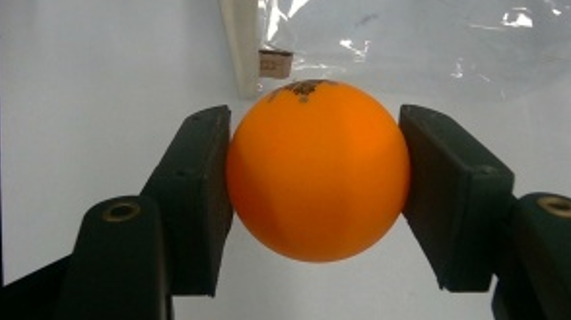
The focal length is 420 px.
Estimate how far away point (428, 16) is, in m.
0.273
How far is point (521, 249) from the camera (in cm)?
6.9
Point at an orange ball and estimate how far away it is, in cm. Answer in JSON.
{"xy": [317, 173], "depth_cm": 8.7}
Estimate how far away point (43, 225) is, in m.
0.265
